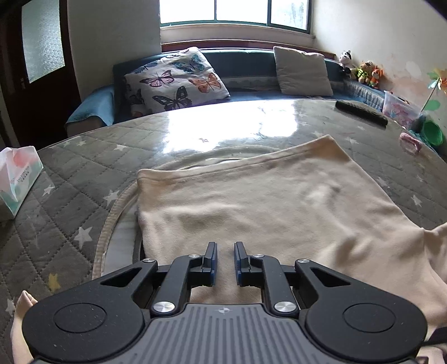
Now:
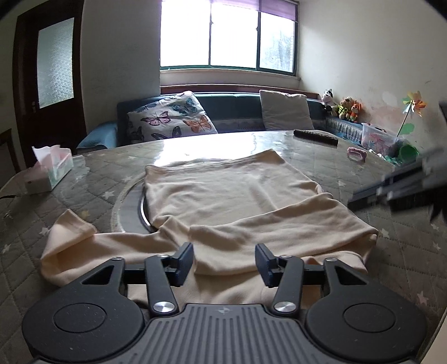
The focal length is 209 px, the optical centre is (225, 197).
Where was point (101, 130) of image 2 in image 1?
[95, 97]
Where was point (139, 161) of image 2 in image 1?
[131, 156]
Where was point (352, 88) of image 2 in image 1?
[372, 52]
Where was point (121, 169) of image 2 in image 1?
[105, 173]
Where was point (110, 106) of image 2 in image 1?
[105, 70]
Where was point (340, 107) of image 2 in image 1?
[359, 70]
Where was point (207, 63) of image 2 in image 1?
[213, 18]
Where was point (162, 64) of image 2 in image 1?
[162, 21]
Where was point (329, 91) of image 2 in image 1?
[347, 52]
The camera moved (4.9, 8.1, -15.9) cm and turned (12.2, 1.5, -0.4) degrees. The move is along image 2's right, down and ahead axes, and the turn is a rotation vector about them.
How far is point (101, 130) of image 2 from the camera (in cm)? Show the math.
In image 1: (95, 97)
Lens distortion: too large to triangulate
Estimated depth ≈ 127.9 cm
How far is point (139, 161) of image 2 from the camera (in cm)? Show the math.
In image 1: (131, 156)
Lens distortion: too large to triangulate
Estimated depth ≈ 44.8 cm
